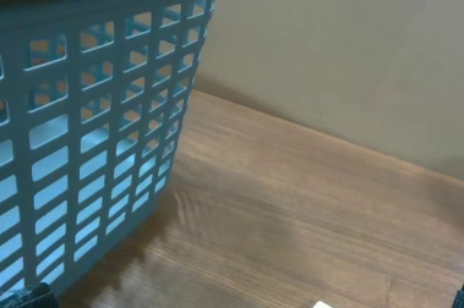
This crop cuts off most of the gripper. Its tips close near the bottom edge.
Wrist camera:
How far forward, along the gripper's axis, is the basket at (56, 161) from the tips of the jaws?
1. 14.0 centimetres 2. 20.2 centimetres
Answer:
1.
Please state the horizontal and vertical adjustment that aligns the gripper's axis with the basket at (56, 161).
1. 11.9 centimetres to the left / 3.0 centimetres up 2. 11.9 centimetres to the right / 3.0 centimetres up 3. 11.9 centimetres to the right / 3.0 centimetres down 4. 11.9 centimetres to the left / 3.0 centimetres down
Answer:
4.
